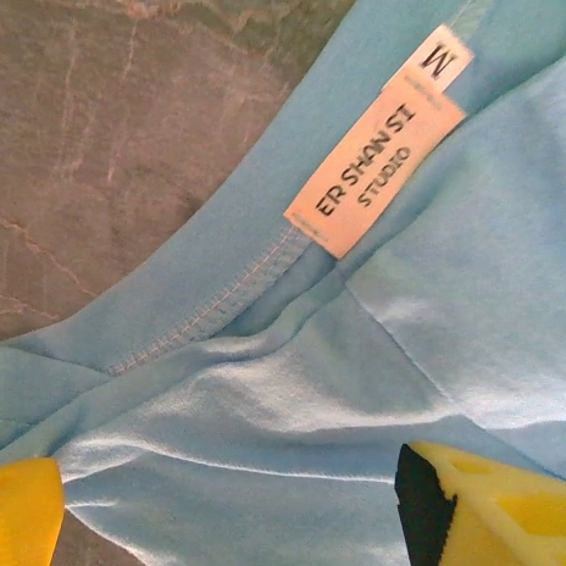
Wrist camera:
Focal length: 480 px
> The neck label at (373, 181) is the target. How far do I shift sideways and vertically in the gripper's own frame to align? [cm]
Shift 3.2 cm right and 4.8 cm up.
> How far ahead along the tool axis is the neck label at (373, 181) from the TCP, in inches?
About 1.5 in along the axis.
